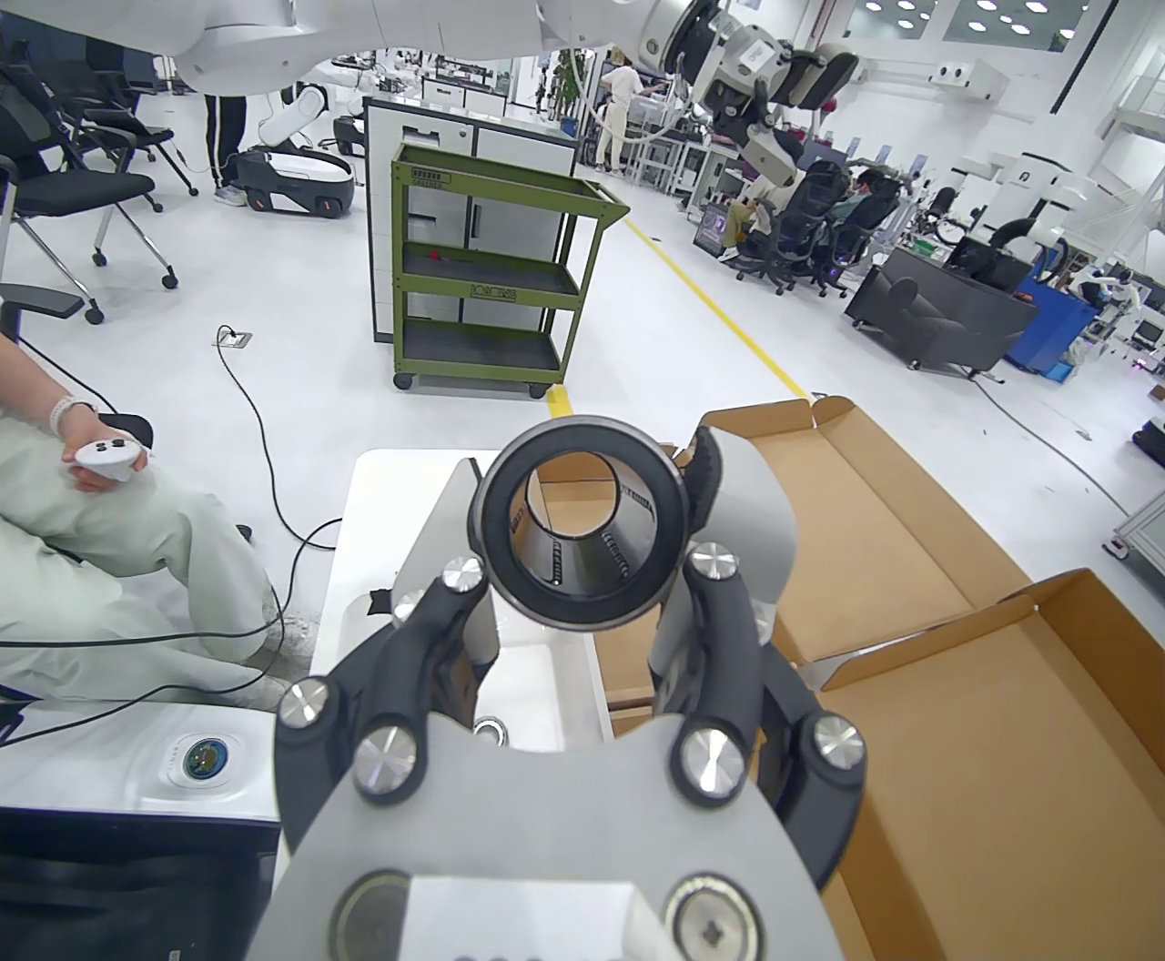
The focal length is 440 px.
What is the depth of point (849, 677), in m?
0.361
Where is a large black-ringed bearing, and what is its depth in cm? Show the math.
Position in the image: (621, 445)
Opposite edges: (526, 613), (638, 430)
Apparent span = √((638 − 526)² + (613 − 430)²) = 215 px
Physical span ≈ 5.2 cm
Depth = focal length × physical span ÷ apparent span = 440 × 5.2 ÷ 215 = 10.6 cm
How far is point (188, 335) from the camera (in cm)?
163.4
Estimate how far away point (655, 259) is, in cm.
334.3
